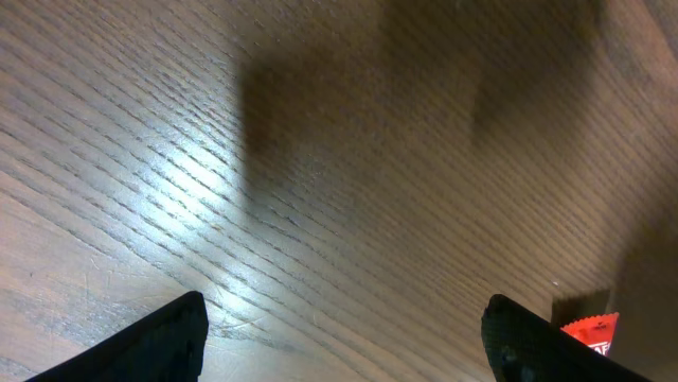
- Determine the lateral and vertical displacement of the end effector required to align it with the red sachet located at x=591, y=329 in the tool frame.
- Right: 13.6 cm / down: 7.5 cm.
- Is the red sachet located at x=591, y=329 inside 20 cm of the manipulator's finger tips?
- Yes.
